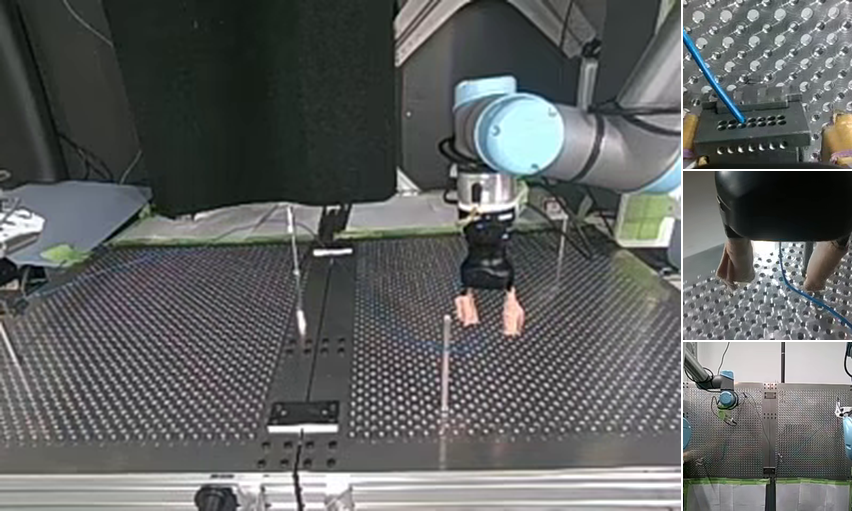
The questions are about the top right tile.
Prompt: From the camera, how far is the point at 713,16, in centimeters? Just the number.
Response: 23.3

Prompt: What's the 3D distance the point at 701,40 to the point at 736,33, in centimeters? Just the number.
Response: 2.7

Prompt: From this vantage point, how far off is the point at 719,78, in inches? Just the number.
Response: 10.0

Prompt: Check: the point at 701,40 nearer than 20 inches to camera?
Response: Yes.

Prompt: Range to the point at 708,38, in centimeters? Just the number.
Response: 23.9

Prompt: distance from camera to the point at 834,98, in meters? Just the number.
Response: 0.267

